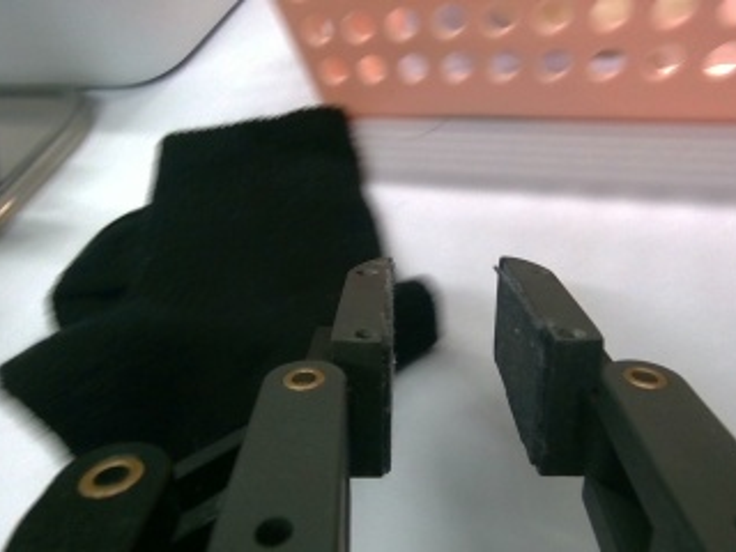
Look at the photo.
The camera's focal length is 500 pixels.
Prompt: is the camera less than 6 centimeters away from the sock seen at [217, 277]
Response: no

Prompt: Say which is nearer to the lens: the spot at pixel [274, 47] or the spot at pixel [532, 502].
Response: the spot at pixel [532, 502]

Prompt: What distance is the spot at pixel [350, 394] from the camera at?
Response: 7.1 centimeters

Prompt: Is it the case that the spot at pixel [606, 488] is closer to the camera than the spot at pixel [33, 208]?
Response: yes

